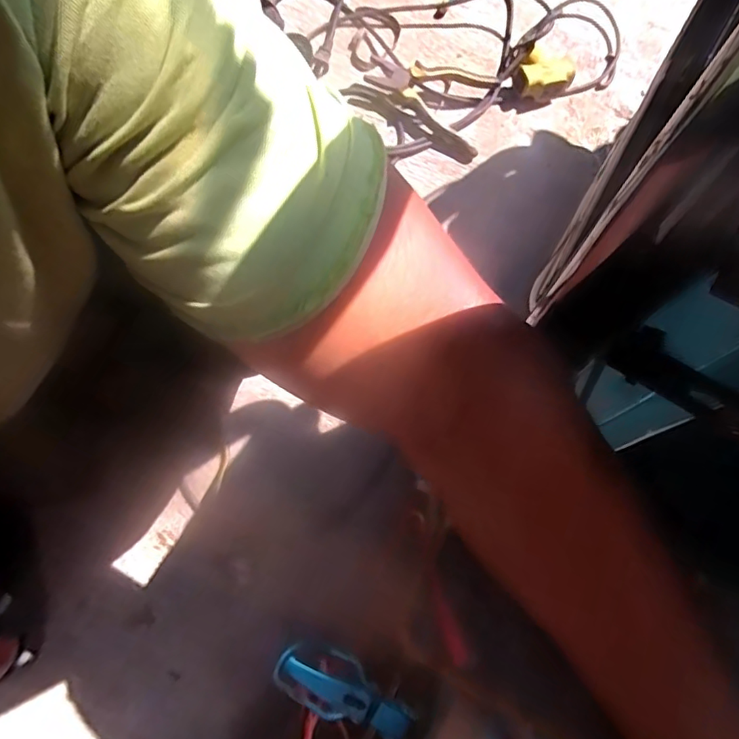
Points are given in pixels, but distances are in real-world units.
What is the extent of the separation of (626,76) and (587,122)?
130 millimetres

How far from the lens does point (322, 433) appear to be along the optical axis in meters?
0.682

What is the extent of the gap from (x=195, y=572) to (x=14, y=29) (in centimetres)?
60.3

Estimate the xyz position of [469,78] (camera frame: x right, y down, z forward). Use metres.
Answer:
(0.149, -0.436, 0.789)

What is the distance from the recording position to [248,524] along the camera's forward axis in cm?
65.6

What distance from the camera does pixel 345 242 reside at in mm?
182

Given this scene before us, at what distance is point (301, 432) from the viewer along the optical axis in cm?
68.5

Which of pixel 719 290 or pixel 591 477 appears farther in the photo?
pixel 591 477

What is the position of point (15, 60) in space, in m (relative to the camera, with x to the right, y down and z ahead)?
(-0.090, -0.079, 0.138)

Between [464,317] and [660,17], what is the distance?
0.981 meters

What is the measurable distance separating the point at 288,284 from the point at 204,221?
32mm

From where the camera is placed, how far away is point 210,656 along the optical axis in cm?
61.9

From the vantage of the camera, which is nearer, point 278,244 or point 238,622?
point 278,244

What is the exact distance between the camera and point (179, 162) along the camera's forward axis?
0.166 meters

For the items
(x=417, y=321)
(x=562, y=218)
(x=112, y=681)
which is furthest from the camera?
(x=562, y=218)

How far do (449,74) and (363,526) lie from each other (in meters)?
0.657

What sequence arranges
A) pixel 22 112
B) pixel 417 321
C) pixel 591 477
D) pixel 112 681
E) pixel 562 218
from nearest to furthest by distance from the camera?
1. pixel 22 112
2. pixel 417 321
3. pixel 591 477
4. pixel 112 681
5. pixel 562 218

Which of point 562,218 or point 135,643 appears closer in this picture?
point 135,643

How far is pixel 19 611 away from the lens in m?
0.595

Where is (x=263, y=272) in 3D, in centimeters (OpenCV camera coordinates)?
(-3.4, -3.2, 17.5)

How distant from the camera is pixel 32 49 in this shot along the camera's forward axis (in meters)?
0.138

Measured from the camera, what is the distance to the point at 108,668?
2.001 feet

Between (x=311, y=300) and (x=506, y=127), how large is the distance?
2.442 ft
